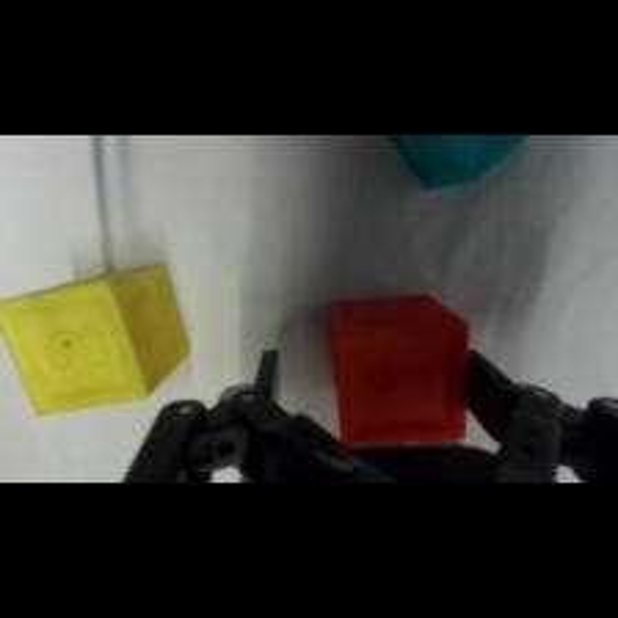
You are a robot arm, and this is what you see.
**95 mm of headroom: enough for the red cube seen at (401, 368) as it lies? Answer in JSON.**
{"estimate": true}

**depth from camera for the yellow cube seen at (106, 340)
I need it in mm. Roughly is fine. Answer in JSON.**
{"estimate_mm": 147}

